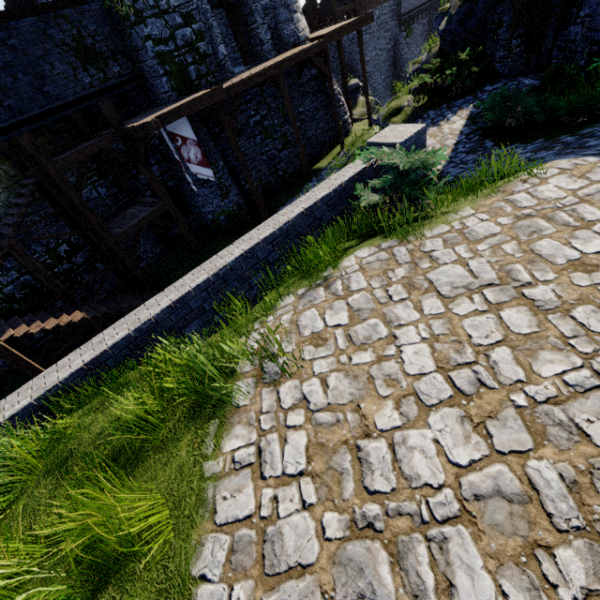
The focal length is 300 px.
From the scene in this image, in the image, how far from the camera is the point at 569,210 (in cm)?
361

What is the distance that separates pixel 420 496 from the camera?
2.08 metres

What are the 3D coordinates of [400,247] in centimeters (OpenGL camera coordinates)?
(137, 71, -408)

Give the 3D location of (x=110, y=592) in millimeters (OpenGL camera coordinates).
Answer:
(-1410, -2169, -2229)

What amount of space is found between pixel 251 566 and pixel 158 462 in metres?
1.32

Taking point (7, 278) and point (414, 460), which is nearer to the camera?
point (414, 460)

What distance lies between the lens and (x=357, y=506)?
7.03ft

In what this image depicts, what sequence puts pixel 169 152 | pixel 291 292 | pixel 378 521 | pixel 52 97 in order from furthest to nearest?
pixel 169 152, pixel 52 97, pixel 291 292, pixel 378 521

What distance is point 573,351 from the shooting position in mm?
2461

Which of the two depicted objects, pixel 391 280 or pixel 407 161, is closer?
pixel 391 280

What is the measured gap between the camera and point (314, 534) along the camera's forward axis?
2104 millimetres

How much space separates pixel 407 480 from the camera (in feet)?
7.10

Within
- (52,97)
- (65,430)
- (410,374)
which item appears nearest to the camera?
(410,374)

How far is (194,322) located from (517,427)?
468 cm

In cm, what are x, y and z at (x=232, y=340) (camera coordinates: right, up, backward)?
(-76, -46, -336)

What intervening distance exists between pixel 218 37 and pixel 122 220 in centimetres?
999

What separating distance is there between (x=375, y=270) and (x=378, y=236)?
1.08m

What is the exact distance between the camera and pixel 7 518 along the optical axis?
296 cm

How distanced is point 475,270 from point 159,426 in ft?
12.6

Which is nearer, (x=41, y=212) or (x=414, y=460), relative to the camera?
(x=414, y=460)

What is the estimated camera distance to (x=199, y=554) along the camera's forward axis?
2230mm

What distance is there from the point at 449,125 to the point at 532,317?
11431 millimetres

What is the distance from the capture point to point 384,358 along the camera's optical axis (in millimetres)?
2934
